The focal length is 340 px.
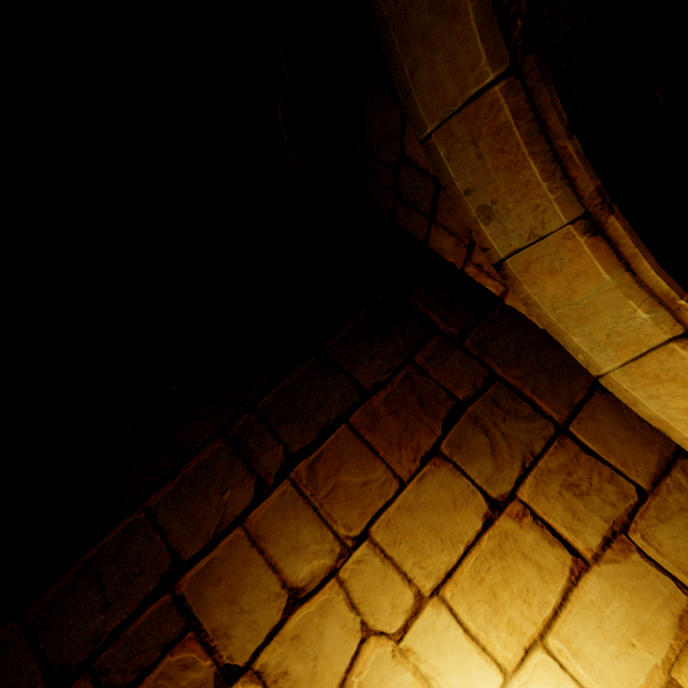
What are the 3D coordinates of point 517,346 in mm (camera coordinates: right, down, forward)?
(912, 14, 1808)

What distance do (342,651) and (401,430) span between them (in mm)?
895

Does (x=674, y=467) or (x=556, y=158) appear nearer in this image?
(x=556, y=158)

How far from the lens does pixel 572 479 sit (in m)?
1.55

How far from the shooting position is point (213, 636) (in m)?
1.38

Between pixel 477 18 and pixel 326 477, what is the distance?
1764 mm

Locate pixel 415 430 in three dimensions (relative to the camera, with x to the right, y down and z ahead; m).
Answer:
(0.35, 0.42, 1.66)

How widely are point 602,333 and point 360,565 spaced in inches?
55.8

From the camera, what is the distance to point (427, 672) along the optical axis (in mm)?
1311

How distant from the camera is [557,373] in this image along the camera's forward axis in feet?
5.72

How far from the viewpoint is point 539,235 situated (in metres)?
1.37

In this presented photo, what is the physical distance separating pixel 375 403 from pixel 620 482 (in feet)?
3.72

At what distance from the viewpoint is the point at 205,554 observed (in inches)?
59.1

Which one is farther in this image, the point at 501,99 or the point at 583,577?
the point at 583,577

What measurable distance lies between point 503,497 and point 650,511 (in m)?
0.61

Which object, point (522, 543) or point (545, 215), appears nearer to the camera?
point (545, 215)

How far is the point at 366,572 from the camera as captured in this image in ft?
4.74

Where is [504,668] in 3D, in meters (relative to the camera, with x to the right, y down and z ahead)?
(0.61, 1.22, 1.30)

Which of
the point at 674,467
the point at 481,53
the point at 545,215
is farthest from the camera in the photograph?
the point at 674,467

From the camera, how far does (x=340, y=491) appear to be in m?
1.58

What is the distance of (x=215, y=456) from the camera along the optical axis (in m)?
1.67

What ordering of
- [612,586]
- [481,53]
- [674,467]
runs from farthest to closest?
[674,467], [612,586], [481,53]

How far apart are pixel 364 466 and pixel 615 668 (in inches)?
46.1
